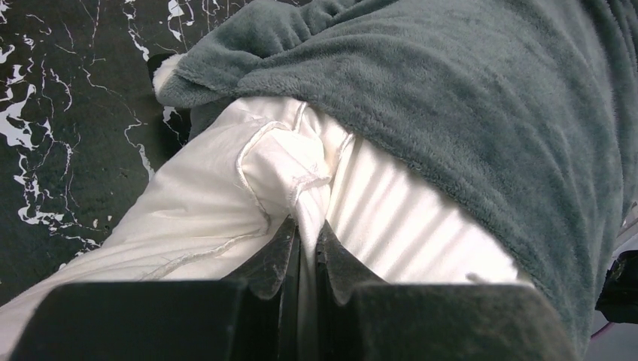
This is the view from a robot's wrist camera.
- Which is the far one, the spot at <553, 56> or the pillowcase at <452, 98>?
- the spot at <553, 56>
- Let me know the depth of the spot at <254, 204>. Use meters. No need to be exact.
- 0.13 meters
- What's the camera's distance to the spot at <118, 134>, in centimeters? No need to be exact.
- 30 centimeters
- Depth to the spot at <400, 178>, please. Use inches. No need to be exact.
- 6 inches
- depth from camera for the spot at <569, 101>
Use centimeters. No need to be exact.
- 20 centimeters
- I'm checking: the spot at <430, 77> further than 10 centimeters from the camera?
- yes
